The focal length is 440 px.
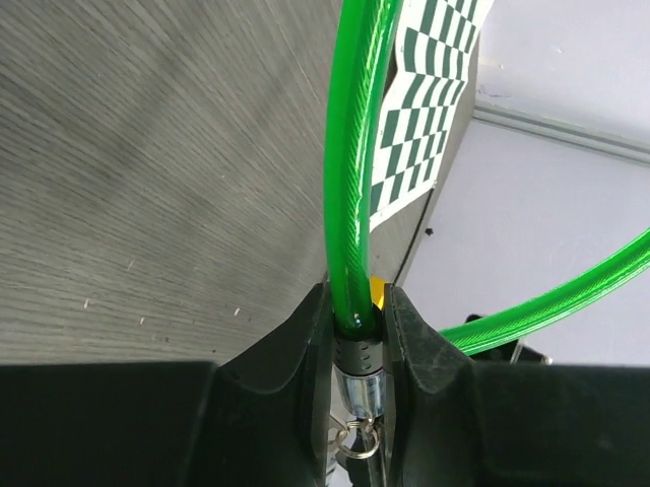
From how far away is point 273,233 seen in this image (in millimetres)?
291

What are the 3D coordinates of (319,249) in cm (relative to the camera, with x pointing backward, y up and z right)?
(-37.1, -0.5, -0.4)

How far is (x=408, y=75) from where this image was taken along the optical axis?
39.8 centimetres

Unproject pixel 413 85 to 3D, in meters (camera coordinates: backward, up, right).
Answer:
(-0.434, 0.159, 0.090)

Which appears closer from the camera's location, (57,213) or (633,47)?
(57,213)

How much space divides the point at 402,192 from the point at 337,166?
0.454 meters

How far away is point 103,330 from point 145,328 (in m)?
0.025

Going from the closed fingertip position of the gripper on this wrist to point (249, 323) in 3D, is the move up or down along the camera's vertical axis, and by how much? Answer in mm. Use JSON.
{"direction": "down", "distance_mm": 35}

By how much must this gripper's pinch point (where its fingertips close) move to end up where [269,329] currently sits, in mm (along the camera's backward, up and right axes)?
(-188, -46, -51)

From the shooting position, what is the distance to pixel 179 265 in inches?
8.60

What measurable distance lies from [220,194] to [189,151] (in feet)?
0.112

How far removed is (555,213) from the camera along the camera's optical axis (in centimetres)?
78.1

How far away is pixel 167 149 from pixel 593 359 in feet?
2.525

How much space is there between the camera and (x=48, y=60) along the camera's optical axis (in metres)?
0.135

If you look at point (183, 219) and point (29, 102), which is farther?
point (183, 219)

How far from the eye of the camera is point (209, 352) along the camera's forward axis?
27.0 cm

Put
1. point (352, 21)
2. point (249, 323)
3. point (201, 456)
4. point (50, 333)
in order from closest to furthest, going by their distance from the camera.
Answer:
point (201, 456)
point (352, 21)
point (50, 333)
point (249, 323)

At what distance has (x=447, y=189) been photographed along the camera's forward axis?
849mm

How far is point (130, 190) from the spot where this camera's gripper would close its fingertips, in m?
0.098

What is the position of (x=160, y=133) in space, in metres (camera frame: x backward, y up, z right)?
(-0.181, 0.044, -0.065)

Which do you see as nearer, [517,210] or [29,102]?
[29,102]

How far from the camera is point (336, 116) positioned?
0.323 feet

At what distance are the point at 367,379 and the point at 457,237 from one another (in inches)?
28.75

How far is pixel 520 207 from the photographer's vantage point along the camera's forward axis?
31.57 inches

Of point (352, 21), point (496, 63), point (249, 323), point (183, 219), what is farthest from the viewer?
point (496, 63)

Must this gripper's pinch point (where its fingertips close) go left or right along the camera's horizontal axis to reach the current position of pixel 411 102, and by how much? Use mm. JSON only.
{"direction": "right", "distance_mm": 82}

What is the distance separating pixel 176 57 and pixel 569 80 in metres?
0.722
